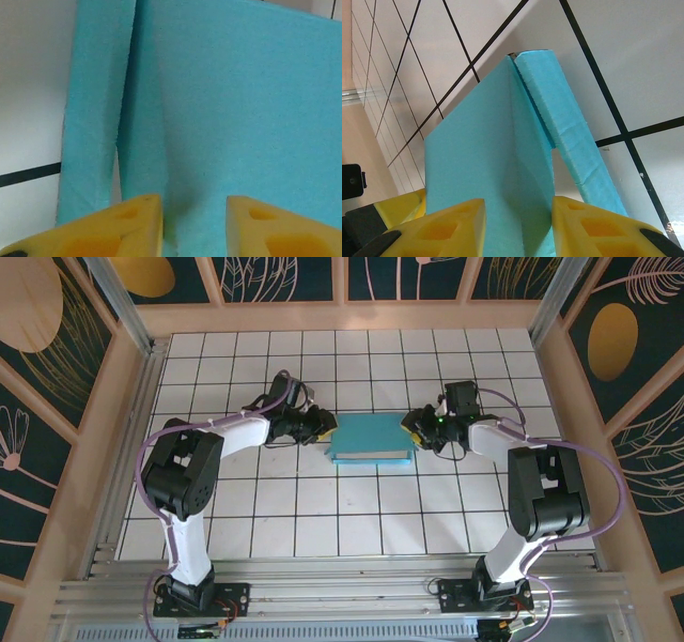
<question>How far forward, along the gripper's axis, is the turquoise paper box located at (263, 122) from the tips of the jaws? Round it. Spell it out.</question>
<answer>four centimetres</answer>
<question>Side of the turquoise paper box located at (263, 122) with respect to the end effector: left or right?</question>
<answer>right</answer>
